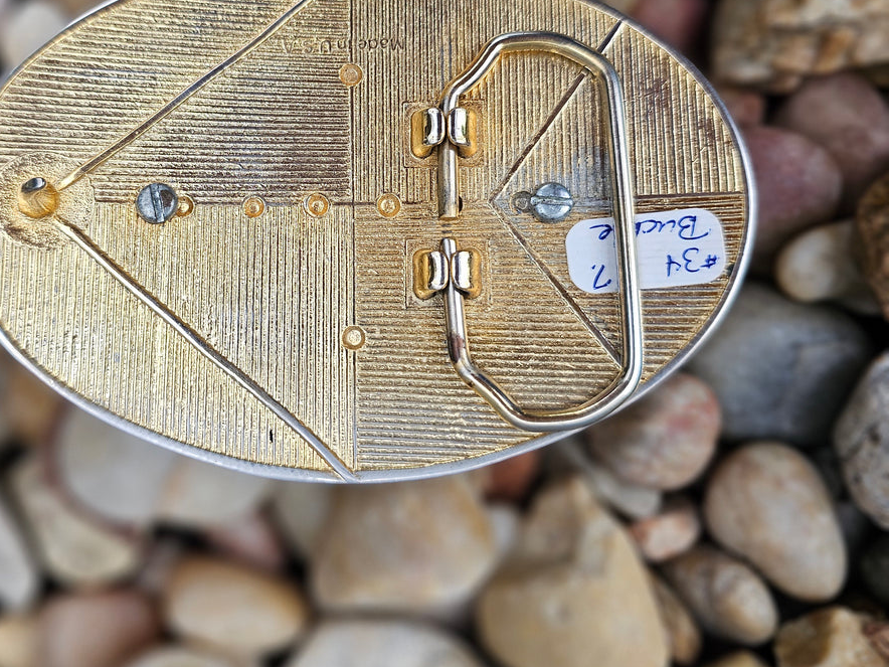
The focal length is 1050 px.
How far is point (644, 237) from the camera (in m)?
0.114
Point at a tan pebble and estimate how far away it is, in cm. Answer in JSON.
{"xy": [573, 604], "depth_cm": 13.0}
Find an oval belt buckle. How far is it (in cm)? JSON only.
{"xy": [355, 212], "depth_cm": 11.6}
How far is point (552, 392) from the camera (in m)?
0.113
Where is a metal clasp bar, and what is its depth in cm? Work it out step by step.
Location: (621, 233)
Edge pixels: (532, 33), (560, 430)
Span in pixels = √((560 - 532)² + (430 - 33)²) = 398 px
Actual span ≈ 4.2 cm
Distance from the camera = focal length × actual span / span in pixels = 1050 × 4.2 / 398 = 11.1 cm
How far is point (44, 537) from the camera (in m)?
0.151
